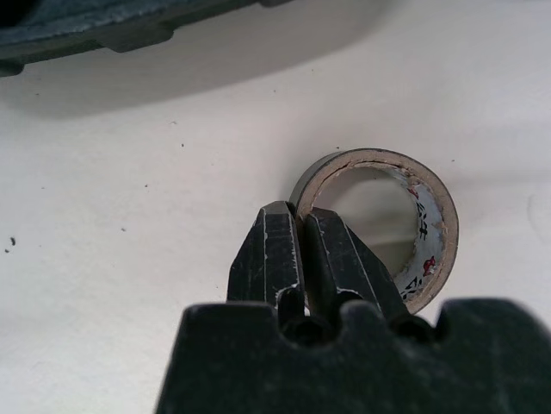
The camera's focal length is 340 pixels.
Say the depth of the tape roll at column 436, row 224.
115 mm.

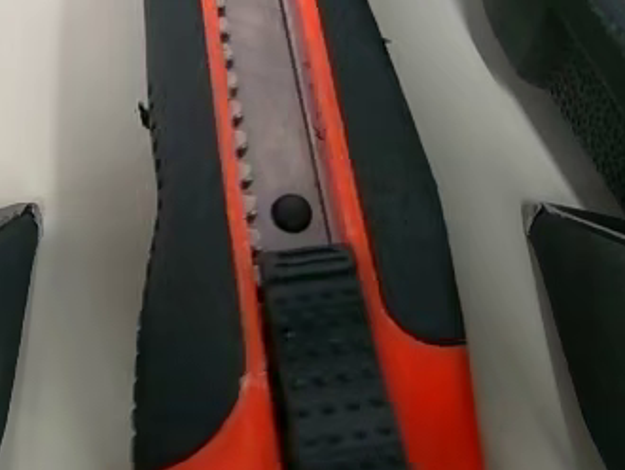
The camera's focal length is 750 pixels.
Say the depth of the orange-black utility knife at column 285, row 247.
84 mm.

